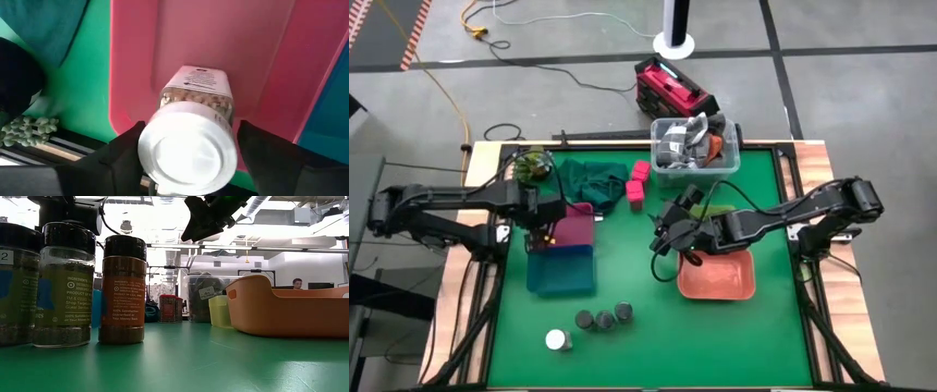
end effector tip to the white-topped jar at pixel [190, 144] distance: 0.03 m
